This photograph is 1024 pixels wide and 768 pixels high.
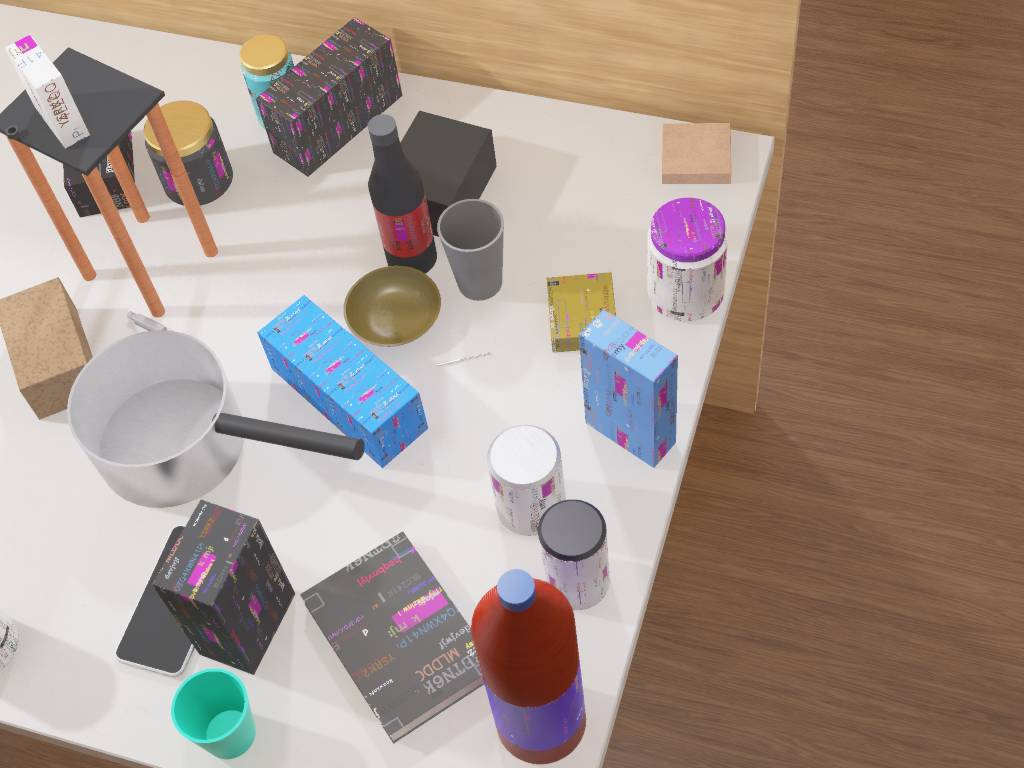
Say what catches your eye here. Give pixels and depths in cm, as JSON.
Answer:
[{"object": "cup", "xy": [214, 713], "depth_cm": 147.5}, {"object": "jar", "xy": [193, 151], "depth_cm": 176.0}]

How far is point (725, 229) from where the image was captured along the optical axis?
1621 mm

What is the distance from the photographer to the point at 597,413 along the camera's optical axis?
1.588 metres

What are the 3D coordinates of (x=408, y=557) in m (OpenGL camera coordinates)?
(-0.106, -0.178, -1.532)

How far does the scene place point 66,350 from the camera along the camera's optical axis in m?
1.657

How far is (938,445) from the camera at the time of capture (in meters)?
2.330

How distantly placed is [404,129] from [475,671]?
73.7cm

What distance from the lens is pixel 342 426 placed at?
162.8cm

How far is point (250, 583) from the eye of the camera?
56.23 inches

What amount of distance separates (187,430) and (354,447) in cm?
26.5

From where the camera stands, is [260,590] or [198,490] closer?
[260,590]

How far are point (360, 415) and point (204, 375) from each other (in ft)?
0.720

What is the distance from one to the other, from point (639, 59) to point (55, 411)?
2.611 ft

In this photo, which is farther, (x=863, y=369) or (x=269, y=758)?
(x=863, y=369)

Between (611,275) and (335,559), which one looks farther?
(611,275)

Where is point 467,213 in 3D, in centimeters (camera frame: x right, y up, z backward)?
(-5.0, 19.2, -168.3)

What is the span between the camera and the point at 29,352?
5.446ft

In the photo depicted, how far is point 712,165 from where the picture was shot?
70.08 inches
